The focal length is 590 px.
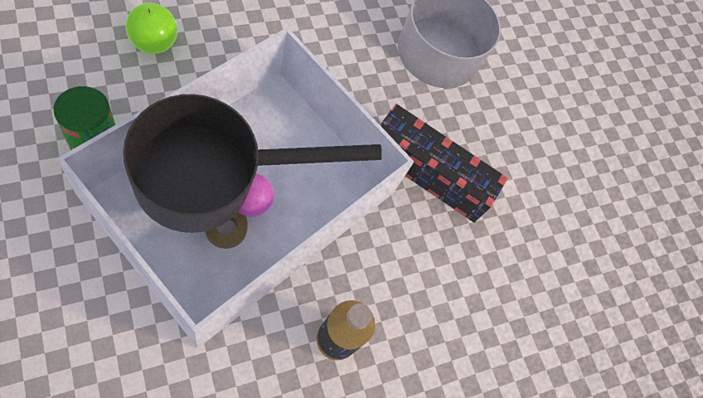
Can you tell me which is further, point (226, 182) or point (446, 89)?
point (446, 89)

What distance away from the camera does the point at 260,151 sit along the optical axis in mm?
795

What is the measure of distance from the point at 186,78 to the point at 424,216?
1.542ft

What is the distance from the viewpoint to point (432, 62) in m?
1.059

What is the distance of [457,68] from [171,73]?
50.0cm

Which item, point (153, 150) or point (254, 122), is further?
point (254, 122)

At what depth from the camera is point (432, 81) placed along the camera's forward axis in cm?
110.4

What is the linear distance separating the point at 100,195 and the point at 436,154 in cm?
52.9

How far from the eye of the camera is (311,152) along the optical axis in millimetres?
799

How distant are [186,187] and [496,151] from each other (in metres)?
0.560

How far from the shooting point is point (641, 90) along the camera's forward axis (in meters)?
1.220

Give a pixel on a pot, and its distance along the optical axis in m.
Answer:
(206, 161), 0.865 m

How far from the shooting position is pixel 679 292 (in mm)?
1046

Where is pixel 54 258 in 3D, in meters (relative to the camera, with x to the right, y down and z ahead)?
(-0.428, 0.085, 0.854)

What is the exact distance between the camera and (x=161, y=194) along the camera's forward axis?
834 mm

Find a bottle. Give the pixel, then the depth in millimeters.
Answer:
(346, 330), 761 millimeters

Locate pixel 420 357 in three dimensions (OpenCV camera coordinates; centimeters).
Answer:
(10.6, 24.2, 90.5)

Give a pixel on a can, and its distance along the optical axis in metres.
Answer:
(82, 114), 0.833 metres

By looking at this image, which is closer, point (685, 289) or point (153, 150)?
point (153, 150)

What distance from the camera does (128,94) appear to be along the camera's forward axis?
98.1cm
